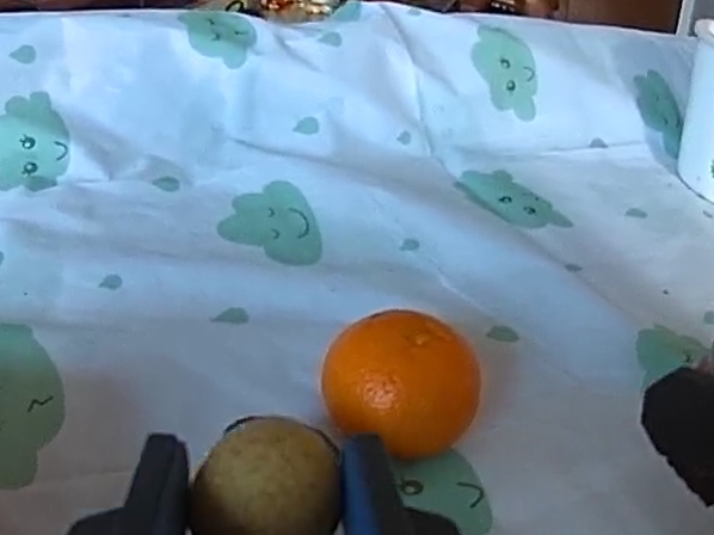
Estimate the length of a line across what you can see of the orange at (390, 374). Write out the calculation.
True size ≈ 4.6 cm
Edges: (331, 346), (474, 415)
Apparent size = √((474 − 331)² + (415 − 346)²) = 159 px
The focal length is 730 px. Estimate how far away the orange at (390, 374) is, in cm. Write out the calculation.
Depth = focal length × true size / apparent size = 730 × 4.6 / 159 = 21.1 cm
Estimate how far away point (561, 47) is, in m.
0.43
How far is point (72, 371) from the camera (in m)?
0.23
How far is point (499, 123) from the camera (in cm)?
41.5
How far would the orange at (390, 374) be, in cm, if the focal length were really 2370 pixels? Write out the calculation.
Depth = focal length × true size / apparent size = 2370 × 4.6 / 159 = 68.6 cm
